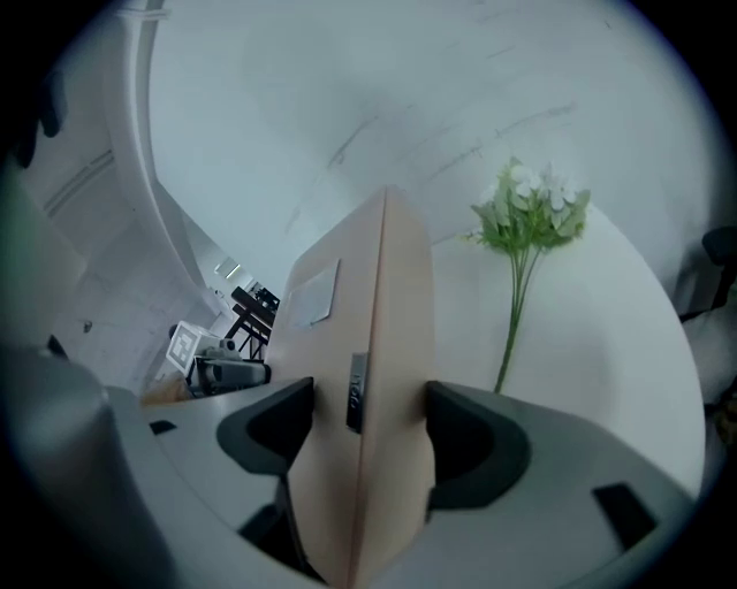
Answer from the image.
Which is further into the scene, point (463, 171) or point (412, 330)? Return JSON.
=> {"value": "point (463, 171)"}
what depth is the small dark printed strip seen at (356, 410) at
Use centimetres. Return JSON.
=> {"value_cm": 6.9}
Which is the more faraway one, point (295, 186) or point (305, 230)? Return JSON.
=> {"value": "point (305, 230)"}
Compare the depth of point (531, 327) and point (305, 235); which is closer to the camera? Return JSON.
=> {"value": "point (531, 327)"}
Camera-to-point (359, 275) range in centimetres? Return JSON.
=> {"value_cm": 10.2}
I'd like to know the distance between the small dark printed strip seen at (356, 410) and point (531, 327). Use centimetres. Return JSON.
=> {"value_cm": 20.4}
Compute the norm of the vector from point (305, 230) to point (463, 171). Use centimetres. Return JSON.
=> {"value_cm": 46.1}
